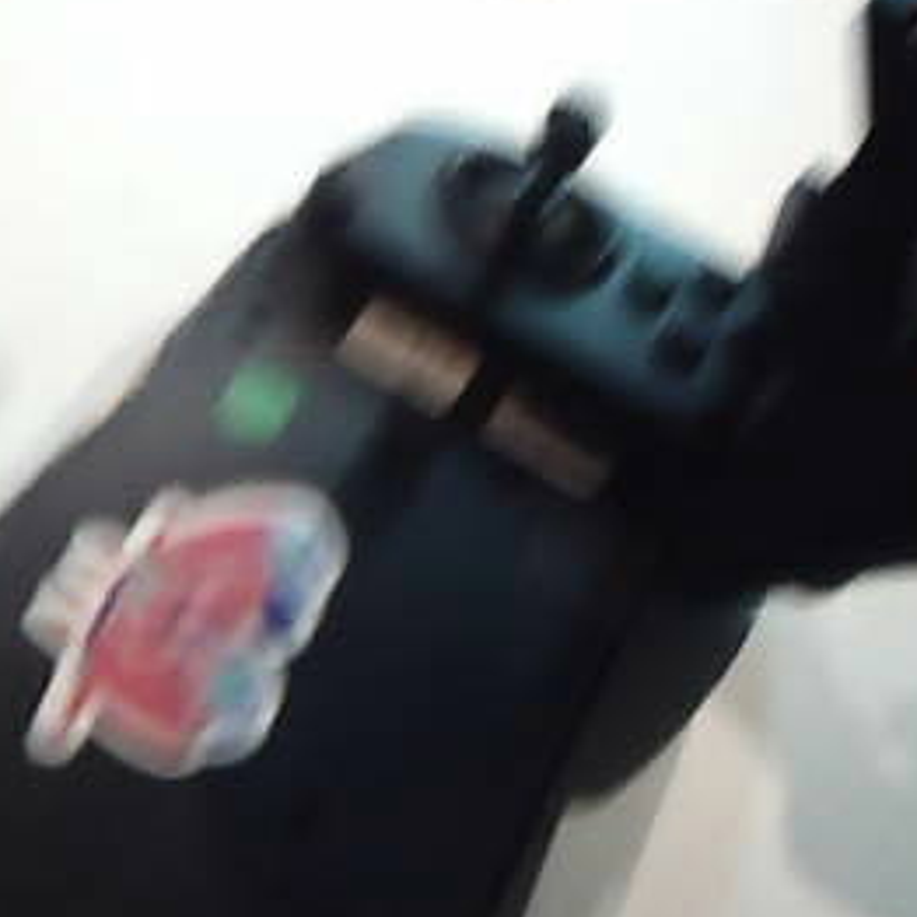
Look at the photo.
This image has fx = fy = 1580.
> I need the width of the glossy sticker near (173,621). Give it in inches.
1.5 inches
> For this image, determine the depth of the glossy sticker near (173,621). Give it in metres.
0.205 metres
